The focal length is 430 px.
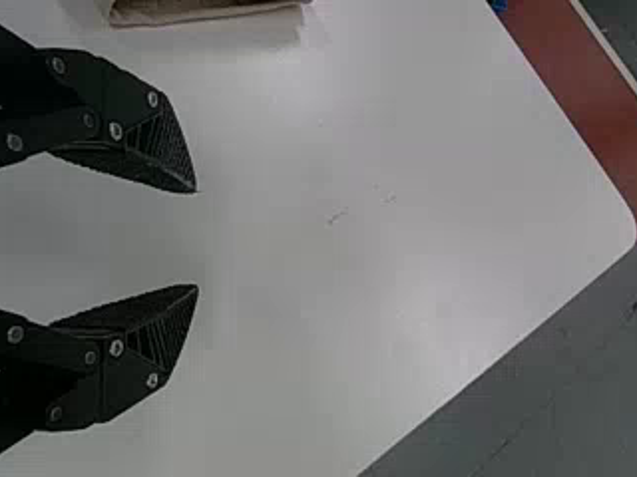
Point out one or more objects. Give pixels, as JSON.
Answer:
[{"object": "towel", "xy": [206, 10]}]

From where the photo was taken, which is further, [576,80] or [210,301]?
[576,80]

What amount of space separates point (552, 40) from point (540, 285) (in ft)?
7.819

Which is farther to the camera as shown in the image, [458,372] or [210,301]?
[458,372]

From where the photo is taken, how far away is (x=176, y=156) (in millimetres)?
183

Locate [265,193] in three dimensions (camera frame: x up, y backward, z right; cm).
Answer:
(2.9, -27.8, -3.3)

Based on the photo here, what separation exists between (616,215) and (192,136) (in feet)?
1.310

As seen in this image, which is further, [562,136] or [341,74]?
[562,136]

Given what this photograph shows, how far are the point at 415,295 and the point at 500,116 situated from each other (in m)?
0.219

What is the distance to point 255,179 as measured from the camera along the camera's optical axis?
11.00 inches

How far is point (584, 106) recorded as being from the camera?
204.2 centimetres

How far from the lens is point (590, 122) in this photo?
2008 mm

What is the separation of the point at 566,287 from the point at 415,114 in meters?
0.192

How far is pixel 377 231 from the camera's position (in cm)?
29.8

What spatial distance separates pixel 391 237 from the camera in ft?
0.987

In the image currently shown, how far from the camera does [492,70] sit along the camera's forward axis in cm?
42.4

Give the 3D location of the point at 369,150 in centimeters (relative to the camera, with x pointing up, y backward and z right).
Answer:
(6.7, -32.4, 3.9)

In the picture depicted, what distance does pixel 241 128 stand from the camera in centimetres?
29.1
